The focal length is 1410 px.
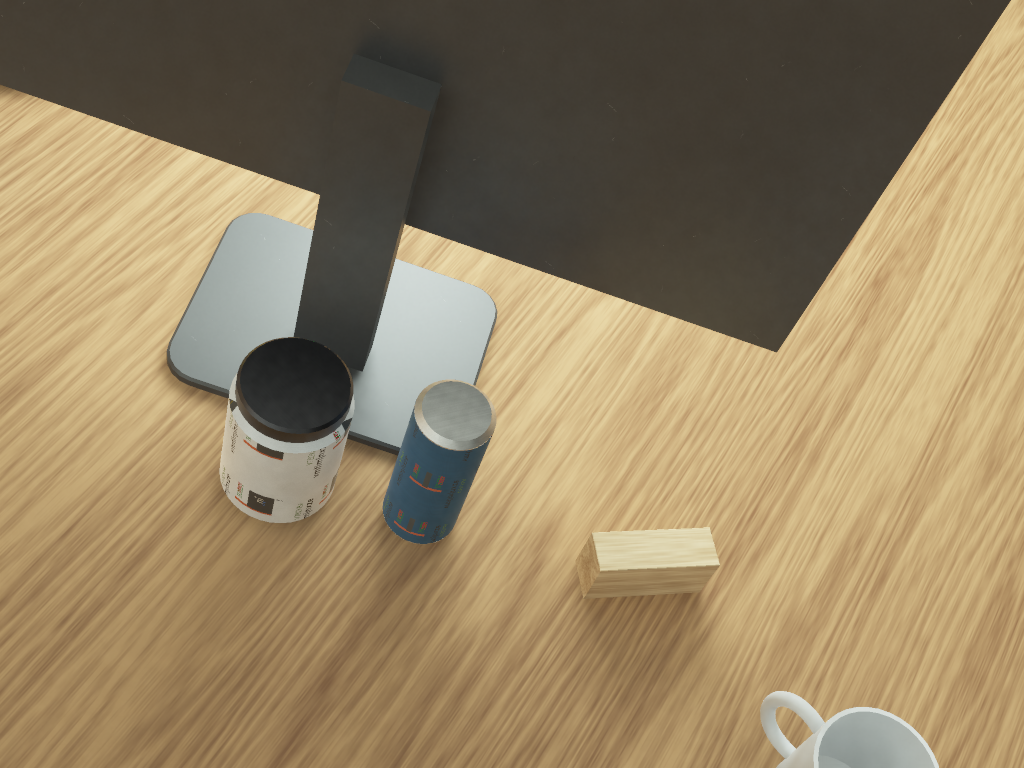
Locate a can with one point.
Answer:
(438, 460)

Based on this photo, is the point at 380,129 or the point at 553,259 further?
the point at 553,259

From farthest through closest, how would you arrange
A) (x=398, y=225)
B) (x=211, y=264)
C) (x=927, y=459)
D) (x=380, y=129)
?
1. (x=927, y=459)
2. (x=211, y=264)
3. (x=398, y=225)
4. (x=380, y=129)

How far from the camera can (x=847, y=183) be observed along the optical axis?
831mm

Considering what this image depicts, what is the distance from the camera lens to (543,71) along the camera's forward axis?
0.82 m

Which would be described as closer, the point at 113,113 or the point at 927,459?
the point at 113,113

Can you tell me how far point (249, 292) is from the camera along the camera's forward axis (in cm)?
105.9

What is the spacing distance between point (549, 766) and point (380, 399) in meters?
0.29

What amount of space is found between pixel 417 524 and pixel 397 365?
146 millimetres

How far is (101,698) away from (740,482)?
489 millimetres

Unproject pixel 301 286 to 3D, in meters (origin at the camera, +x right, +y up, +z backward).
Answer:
(-0.160, 0.074, -1.073)

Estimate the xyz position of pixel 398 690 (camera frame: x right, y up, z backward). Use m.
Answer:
(-0.074, -0.199, -0.920)

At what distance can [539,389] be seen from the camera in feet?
3.56

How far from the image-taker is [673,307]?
37.38 inches

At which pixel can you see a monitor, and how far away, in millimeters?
(507, 155), 877 millimeters

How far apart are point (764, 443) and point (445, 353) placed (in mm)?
260

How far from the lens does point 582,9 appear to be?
0.78 m

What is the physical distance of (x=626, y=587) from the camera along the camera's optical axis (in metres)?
0.99

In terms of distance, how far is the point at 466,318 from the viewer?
1093mm
